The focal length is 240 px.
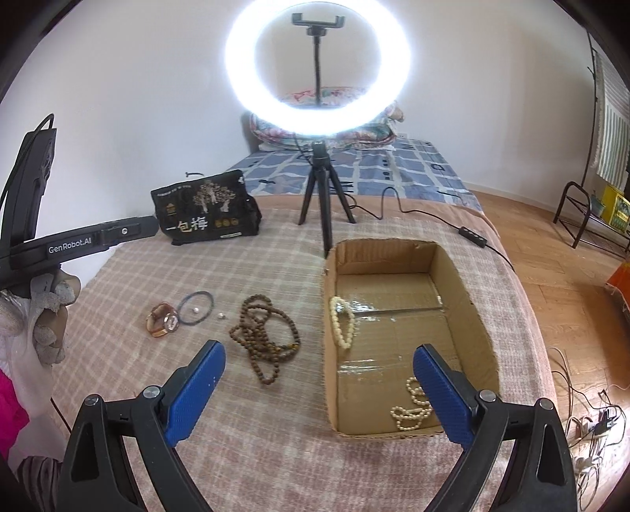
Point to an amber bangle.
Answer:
(163, 323)

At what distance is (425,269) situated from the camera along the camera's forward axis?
1.188 ft

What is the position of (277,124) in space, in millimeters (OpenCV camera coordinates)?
(-60, -233, 324)

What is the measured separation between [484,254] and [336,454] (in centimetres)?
43.3

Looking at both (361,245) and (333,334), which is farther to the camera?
(361,245)

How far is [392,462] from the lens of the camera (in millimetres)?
178

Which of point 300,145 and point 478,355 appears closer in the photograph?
point 478,355

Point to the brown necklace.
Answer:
[264,339]

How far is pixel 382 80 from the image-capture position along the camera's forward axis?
10.00 inches

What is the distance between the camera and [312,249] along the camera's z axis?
1.468ft

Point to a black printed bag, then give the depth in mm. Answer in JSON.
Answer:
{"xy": [205, 213], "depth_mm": 467}

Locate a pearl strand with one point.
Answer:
[412,412]

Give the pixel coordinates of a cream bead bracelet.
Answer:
(341, 321)

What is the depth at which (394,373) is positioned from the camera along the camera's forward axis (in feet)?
0.824

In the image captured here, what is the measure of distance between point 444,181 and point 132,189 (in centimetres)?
104.0

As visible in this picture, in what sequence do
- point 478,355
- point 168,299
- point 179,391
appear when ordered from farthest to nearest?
point 168,299, point 478,355, point 179,391

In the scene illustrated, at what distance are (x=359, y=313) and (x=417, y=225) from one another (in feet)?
0.902

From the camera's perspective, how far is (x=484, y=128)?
3.635 ft

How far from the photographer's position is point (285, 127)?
32.8 cm

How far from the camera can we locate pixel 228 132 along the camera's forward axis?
94.4 cm

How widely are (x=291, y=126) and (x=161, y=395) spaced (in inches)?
14.85

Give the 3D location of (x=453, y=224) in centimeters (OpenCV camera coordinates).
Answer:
(31.3, -11.3, 48.4)

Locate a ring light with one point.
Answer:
(317, 71)
